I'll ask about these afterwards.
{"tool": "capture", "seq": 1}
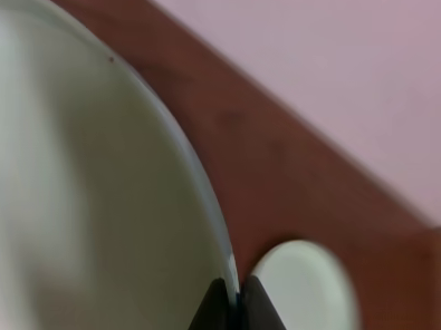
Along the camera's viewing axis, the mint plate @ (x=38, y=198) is 12.0 cm out.
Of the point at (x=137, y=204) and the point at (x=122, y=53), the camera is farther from the point at (x=122, y=53).
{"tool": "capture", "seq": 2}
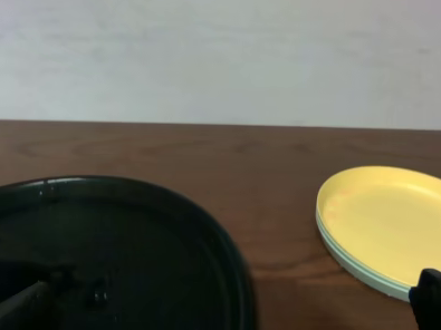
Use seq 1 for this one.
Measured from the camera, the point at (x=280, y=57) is 47.0 cm away.
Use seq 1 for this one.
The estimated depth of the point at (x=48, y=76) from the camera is 11.2 cm.
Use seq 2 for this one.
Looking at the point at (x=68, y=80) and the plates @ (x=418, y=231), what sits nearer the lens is the plates @ (x=418, y=231).
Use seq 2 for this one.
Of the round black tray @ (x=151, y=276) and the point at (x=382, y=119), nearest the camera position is the round black tray @ (x=151, y=276).
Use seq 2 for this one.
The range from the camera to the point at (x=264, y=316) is 28.1 cm.
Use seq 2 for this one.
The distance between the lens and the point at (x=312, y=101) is 58.9 cm.
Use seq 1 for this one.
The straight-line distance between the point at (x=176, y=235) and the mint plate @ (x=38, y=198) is 4.9 cm.
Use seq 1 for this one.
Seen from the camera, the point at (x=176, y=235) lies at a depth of 10.9 cm.
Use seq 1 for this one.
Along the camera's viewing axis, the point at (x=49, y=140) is 11.7 cm out.
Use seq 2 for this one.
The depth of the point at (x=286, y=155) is 51.6 cm.
